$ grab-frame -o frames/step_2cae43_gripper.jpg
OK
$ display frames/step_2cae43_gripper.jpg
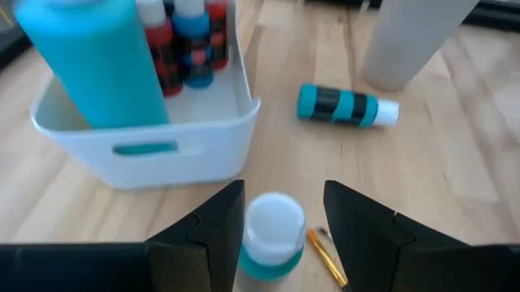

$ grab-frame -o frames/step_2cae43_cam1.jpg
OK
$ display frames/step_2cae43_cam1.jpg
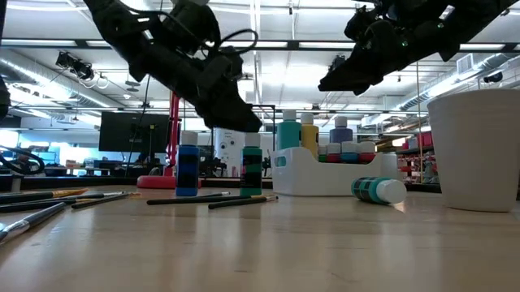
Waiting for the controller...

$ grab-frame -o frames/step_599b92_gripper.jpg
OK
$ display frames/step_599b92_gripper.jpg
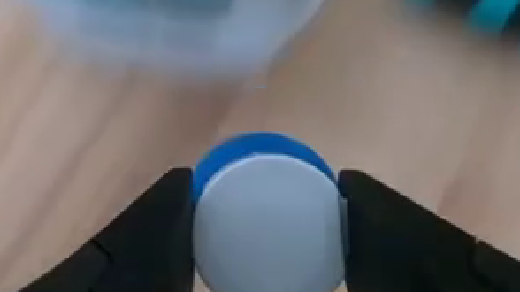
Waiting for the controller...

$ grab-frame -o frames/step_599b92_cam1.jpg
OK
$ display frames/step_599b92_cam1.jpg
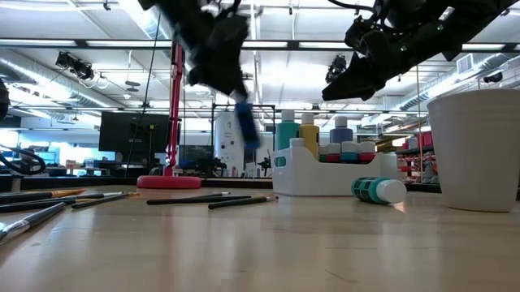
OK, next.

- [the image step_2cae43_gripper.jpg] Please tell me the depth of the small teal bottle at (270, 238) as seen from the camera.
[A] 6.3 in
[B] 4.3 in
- B
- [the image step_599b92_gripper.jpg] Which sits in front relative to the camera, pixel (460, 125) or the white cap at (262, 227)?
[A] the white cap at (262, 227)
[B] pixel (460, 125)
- A
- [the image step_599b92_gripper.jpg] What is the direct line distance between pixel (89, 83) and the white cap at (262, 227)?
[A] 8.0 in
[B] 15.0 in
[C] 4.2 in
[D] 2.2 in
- A
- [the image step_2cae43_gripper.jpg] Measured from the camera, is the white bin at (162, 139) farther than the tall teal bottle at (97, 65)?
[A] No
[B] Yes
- B
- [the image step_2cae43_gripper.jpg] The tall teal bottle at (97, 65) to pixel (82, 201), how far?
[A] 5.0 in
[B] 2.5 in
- A
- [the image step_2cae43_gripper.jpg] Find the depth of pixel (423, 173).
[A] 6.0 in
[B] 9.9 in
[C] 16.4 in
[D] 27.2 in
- B
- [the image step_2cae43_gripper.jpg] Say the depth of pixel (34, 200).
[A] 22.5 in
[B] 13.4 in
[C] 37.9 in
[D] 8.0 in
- D
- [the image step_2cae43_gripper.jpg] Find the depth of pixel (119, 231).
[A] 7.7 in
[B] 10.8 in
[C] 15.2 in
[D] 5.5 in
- A
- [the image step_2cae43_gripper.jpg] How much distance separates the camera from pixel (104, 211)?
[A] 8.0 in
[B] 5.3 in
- A
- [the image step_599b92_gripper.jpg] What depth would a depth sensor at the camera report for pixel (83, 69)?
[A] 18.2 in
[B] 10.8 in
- B
